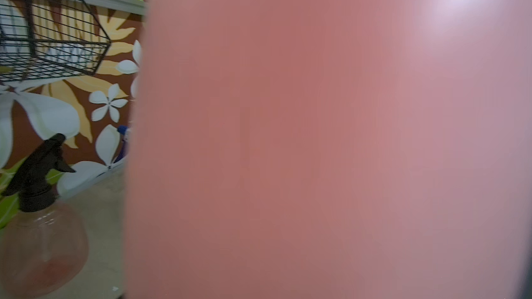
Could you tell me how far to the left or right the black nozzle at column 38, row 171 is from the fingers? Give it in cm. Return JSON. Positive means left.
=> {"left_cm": 32.4}
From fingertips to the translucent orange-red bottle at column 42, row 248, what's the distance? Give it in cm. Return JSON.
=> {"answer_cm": 39.4}
